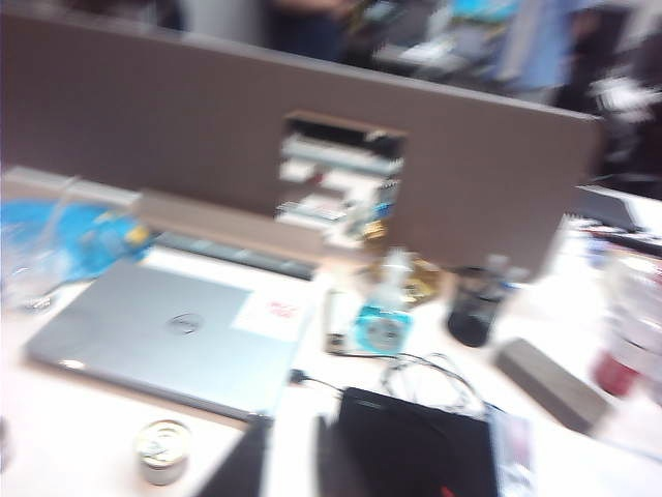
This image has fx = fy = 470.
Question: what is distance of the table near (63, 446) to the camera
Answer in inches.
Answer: 20.0 inches

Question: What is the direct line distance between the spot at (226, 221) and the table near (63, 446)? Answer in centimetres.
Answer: 47.9 centimetres

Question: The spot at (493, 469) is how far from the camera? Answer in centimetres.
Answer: 55.3 centimetres

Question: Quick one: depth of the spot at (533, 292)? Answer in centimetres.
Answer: 93.3 centimetres

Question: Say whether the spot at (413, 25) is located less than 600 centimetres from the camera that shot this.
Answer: yes

